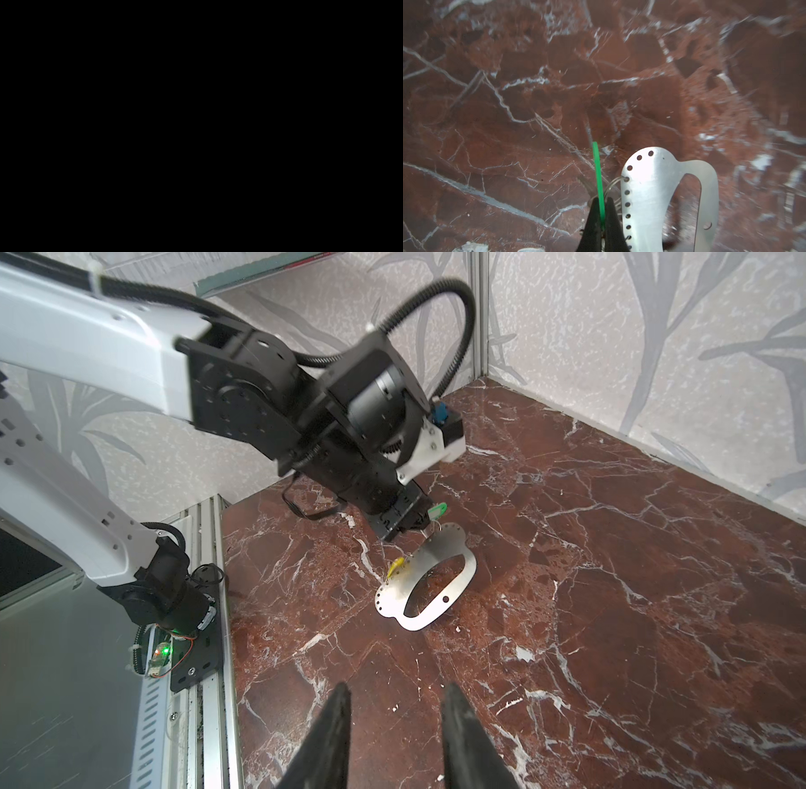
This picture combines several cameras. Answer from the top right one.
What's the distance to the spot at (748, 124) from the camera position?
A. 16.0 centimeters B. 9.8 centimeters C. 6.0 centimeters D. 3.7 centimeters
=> A.
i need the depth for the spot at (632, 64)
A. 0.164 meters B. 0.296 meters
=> A.
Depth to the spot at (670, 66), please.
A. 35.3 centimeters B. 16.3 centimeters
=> B.
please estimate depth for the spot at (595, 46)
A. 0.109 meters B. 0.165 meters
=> B.
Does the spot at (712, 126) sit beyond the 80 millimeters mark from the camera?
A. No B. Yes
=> B.
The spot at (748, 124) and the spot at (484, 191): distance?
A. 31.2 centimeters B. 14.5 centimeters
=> A.
